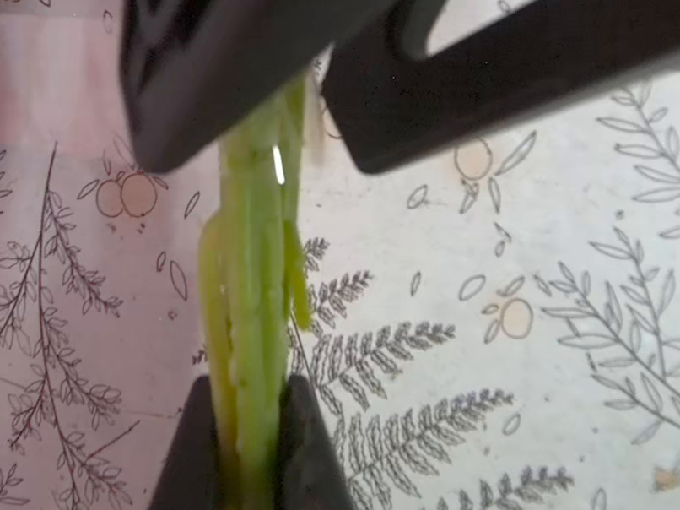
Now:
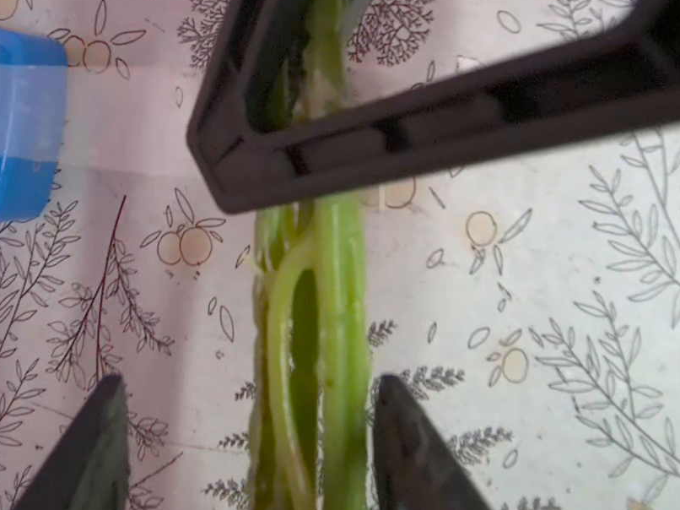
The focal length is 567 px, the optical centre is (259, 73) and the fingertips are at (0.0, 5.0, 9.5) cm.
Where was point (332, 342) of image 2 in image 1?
[245, 338]
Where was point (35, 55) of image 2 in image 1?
out of view
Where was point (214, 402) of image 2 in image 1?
[170, 366]
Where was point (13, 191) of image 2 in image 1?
out of view
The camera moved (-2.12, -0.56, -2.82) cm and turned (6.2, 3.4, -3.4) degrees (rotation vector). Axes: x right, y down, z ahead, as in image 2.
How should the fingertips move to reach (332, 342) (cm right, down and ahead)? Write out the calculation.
In image 1: (245, 338)
Lens distortion: small
Corrected for the turn = (245, 338) rotated by (-6.2, -3.4, 3.4) degrees = (191, 416)
Disparity in x = 191 - 332 = -141 px
Pixels from centre = 191 - 259 = -68 px
Depth = (focal length × move right - pixels from centre × move ahead) / disparity = (567 × (-2.12) - (-68) × (-2.82)) / (-141) = (-1202.04 - 191.76) / (-141) = -1393.8 / (-141) = 9.9 cm
Right of the camera ≈ 1.3 cm
Down from the camera ≈ 4.4 cm
Offset = (right, down, depth) - fingertips = (1.3, 4.4, 9.9) - (0.0, 5.0, 9.5) = (1.3, -0.6, 0.4) cm
Would the fingertips close on that exact spot? maybe
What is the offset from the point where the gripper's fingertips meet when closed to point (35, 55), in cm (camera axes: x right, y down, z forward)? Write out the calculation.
In image 1: out of view, so can't triangulate
Estimated depth ≈ 15.5 cm
Right of the camera = (x - centre x) × depth / focal length = (35 - 259) × 15.5 / 567 = -6.1 cm
Down from the camera = (y - centre y) × depth / focal length = (55 - 73) × 15.5 / 567 = -0.5 cm
Offset = (right, down, depth) - fingertips = (-6.1, -0.5, 15.5) - (0.0, 5.0, 9.5) = (-6.1, -5.5, 6.0) cm
Would the fingertips close on that exact spot? no
